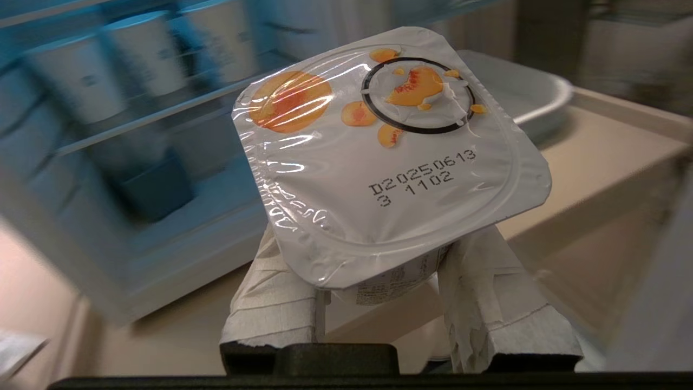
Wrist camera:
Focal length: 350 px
Guess how far pixel (x=63, y=348) is from the lens. Answer in cm. 38.8 cm
how far pixel (x=215, y=22) from pixel (x=160, y=255)
Answer in cm. 28.8 cm
Judging from the image, how far is pixel (x=102, y=239) from pixel (x=157, y=257)? Answer in cm. 6.9 cm
please estimate depth for pixel (x=215, y=22)
Answer in cm. 39.9 cm
